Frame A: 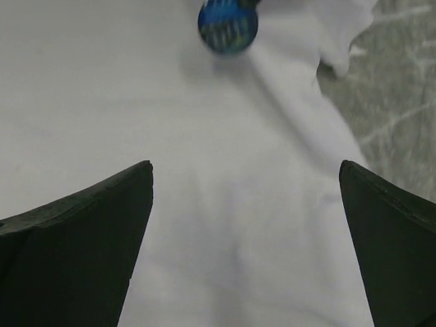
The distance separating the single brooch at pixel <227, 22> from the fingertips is 112 millimetres.
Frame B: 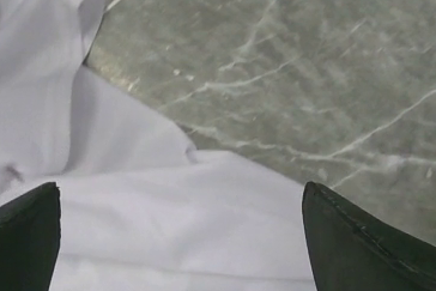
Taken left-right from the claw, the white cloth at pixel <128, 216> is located 41 millimetres left.
